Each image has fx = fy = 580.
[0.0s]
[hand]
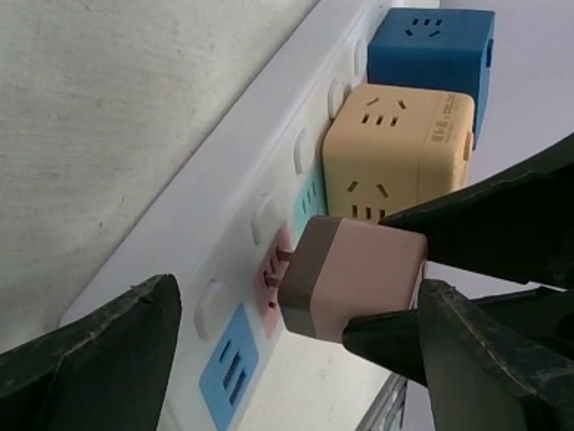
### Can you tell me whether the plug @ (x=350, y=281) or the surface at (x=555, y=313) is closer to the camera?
The surface at (x=555, y=313) is closer.

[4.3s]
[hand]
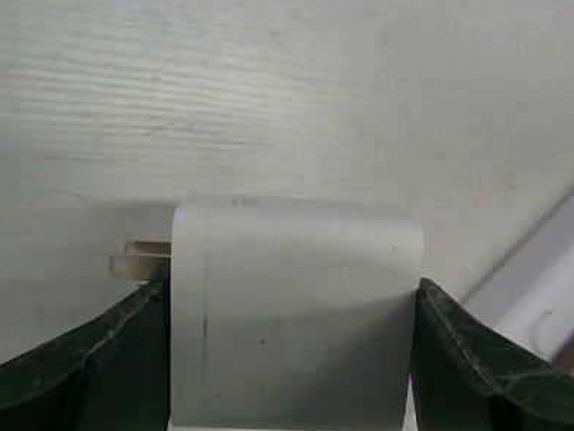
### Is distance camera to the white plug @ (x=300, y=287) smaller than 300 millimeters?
Yes

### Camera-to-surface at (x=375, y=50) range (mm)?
Around 218 millimeters.

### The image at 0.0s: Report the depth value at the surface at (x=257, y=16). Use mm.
That's 249 millimeters.

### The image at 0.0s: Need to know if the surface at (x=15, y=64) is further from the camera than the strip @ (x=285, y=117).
No

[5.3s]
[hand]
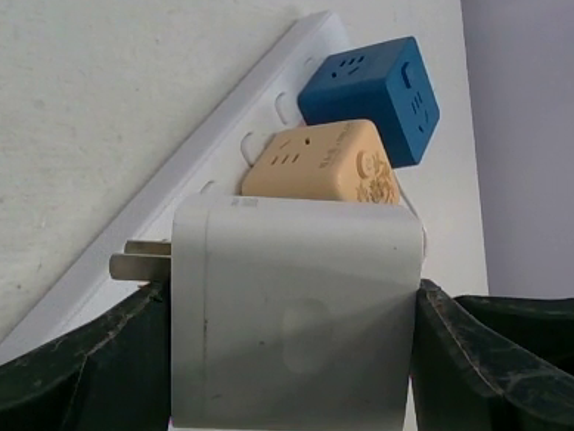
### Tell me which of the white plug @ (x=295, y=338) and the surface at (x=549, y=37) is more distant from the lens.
The surface at (x=549, y=37), I'd say.

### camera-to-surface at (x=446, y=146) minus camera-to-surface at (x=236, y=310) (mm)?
by 501 millimeters

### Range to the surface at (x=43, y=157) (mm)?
I'd estimate 244 millimeters.

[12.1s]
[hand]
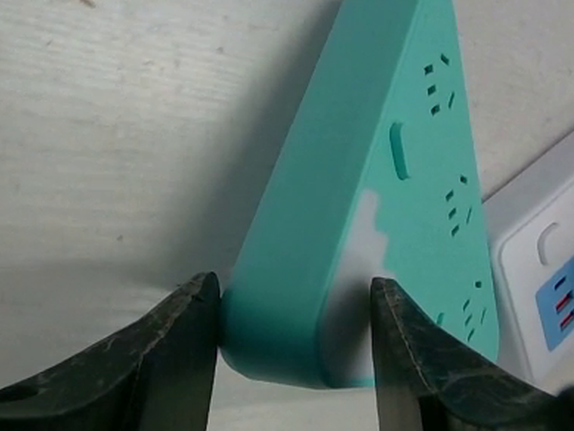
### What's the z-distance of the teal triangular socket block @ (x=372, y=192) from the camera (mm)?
I'd estimate 147 millimeters.

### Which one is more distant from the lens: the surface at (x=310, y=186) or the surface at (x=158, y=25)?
My answer is the surface at (x=158, y=25).

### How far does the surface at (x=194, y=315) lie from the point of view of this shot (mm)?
About 119 millimeters.

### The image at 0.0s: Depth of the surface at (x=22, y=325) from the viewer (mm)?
Looks like 149 millimeters.

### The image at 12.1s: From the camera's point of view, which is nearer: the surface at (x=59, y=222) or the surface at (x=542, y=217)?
The surface at (x=59, y=222), I think.

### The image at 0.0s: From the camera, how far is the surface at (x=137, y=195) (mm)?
About 187 millimeters from the camera.

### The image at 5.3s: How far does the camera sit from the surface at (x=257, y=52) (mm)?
368 millimeters, roughly.

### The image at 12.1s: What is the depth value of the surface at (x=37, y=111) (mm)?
160 millimeters.

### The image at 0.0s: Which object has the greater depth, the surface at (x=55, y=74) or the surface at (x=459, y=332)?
The surface at (x=55, y=74) is further.

